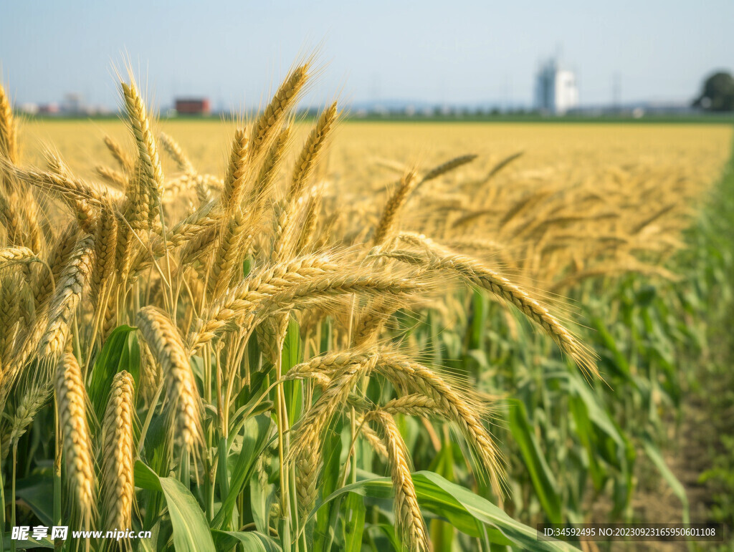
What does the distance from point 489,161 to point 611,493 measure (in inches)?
241

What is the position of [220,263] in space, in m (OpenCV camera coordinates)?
(-0.28, -0.02, 1.16)

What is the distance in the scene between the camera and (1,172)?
4.87 feet

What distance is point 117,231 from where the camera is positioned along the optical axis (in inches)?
46.3

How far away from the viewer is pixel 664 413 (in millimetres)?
5320

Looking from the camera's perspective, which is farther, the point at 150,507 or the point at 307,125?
the point at 307,125

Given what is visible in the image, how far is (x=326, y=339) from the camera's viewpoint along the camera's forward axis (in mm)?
2088

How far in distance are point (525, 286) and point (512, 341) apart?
2.42 meters

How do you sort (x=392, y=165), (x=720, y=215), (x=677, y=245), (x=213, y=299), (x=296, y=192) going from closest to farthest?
(x=213, y=299) → (x=296, y=192) → (x=392, y=165) → (x=677, y=245) → (x=720, y=215)

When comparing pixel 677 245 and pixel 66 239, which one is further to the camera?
pixel 677 245

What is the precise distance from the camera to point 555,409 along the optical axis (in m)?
3.91

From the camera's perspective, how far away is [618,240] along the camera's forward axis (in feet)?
13.5

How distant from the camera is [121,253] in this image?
118 centimetres

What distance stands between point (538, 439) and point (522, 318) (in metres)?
0.68

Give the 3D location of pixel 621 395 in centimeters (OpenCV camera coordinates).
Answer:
(192, 90, 457)

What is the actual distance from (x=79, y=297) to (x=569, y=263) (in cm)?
441

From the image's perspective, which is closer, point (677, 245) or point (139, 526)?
point (139, 526)

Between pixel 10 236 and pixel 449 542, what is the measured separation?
1.67 m

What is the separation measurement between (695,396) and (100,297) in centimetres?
620

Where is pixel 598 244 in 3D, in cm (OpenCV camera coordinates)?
(174, -24, 454)

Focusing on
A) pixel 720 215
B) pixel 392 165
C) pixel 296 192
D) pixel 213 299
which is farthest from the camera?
pixel 720 215

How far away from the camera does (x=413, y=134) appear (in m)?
31.9

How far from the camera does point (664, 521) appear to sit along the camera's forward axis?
4.07 metres
